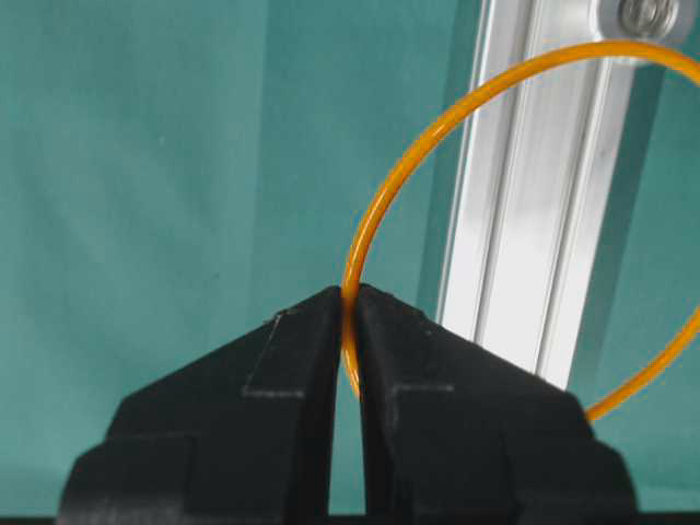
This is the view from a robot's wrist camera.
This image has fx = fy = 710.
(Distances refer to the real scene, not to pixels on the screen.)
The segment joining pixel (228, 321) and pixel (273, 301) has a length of 27 mm.
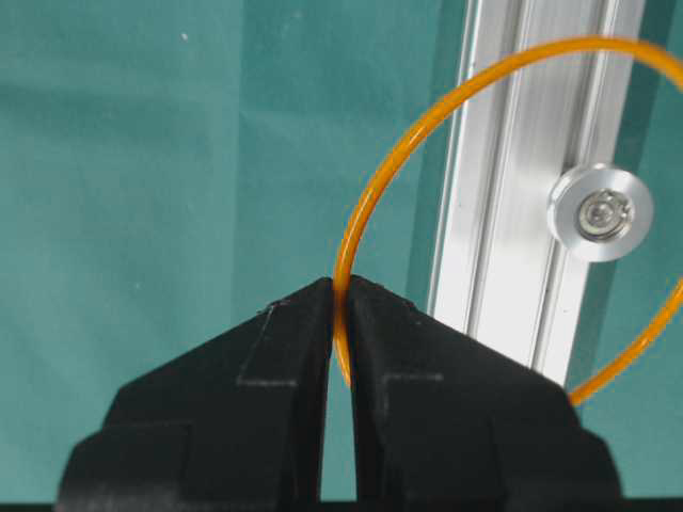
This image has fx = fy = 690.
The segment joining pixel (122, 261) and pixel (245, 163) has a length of 75 mm.
